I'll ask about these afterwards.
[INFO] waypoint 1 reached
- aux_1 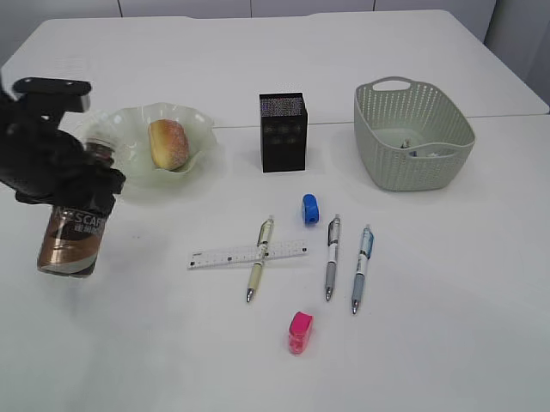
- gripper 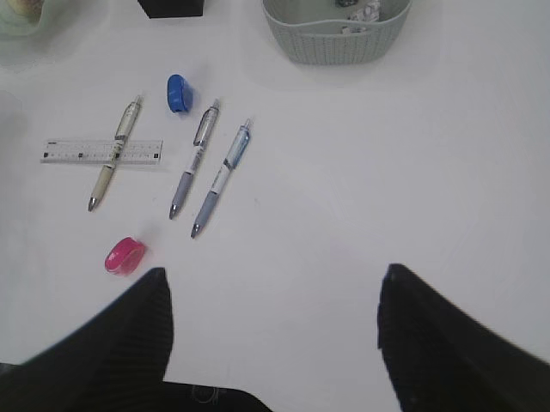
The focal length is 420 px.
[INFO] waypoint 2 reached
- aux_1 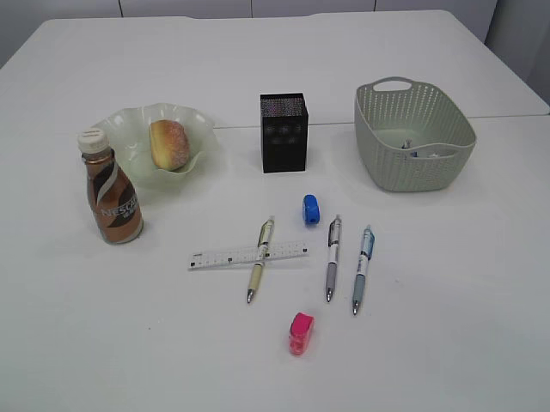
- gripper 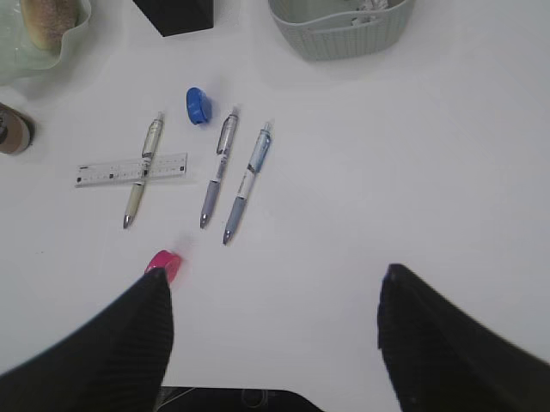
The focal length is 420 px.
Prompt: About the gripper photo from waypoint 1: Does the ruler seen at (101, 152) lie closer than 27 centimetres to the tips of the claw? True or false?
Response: false

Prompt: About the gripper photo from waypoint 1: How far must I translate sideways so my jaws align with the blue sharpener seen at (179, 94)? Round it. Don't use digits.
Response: ten centimetres to the left

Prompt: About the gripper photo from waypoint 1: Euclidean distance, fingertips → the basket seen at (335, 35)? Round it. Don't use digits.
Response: thirty-five centimetres

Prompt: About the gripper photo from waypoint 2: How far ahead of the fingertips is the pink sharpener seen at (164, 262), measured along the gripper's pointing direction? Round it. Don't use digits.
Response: twenty-nine centimetres

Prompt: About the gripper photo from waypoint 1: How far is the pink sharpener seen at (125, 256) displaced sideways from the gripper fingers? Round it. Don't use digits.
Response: fifteen centimetres to the left

